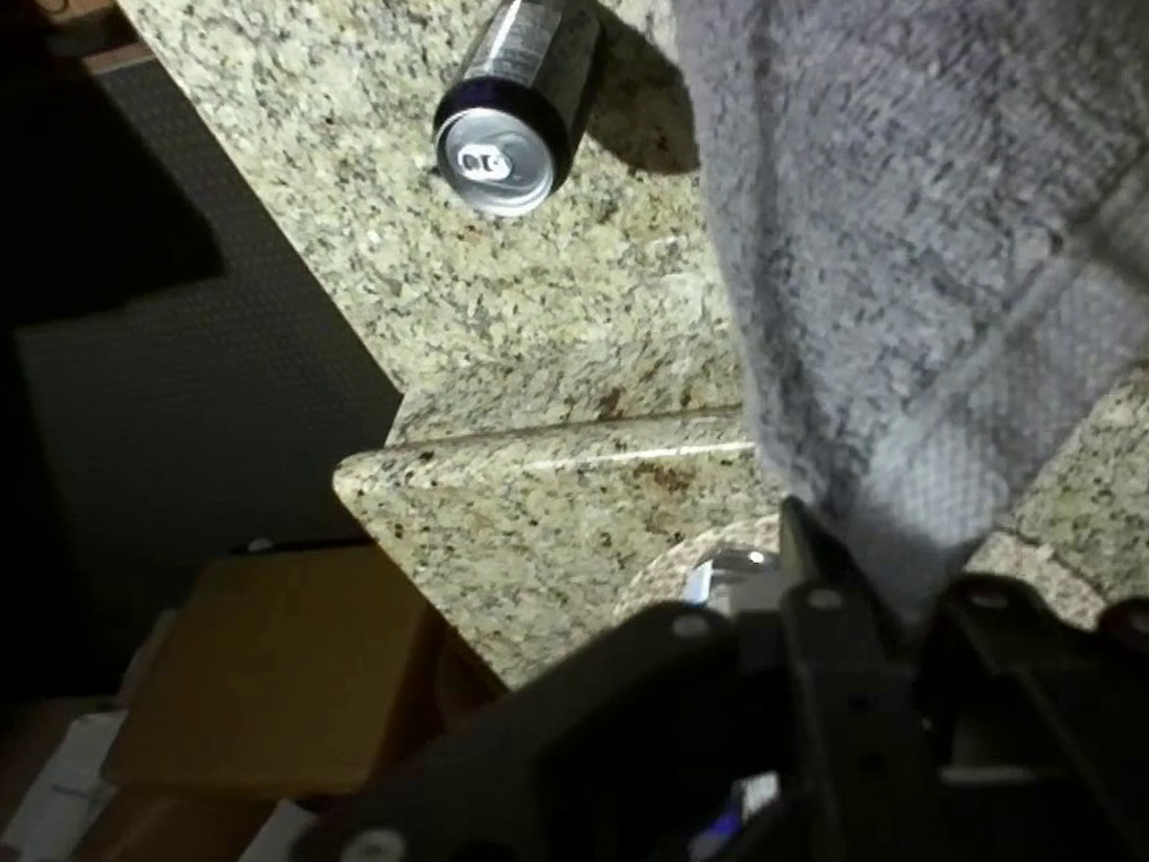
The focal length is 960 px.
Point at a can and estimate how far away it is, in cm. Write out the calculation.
Location: (509, 108)
Opposite edges: (456, 79), (585, 121)
Apparent size = sqrt((585 - 456)^2 + (121 - 79)^2) = 136 px
True size: about 6.2 cm
Distance = focal length * true size / apparent size = 960 * 6.2 / 136 = 43.8 cm
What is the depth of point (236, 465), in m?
2.29
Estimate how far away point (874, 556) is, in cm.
13.7
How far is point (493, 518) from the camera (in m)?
0.67
